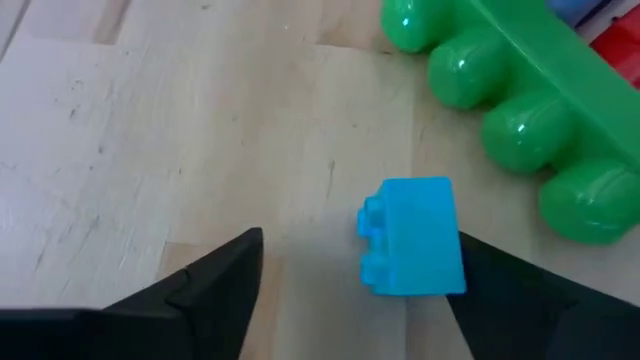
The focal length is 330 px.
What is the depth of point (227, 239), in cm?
11.7
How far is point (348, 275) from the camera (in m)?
0.114
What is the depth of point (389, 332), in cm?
10.9
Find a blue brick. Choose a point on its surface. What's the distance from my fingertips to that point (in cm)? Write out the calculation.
Where the fingertips would meet: at (352, 239), depth ≈ 11.0 cm
Blue brick: at (413, 238), depth ≈ 8.5 cm
Forward = object depth - fingertip depth = 8.5 - 11.0 = -2.5 cm
Right of the fingertips ≈ 1.4 cm
Down from the fingertips ≈ -0.4 cm
Straight-line distance = √(forward² + right² + down²) = √((-2.5)² + 1.4² + (-0.4)²) = 2.9 cm
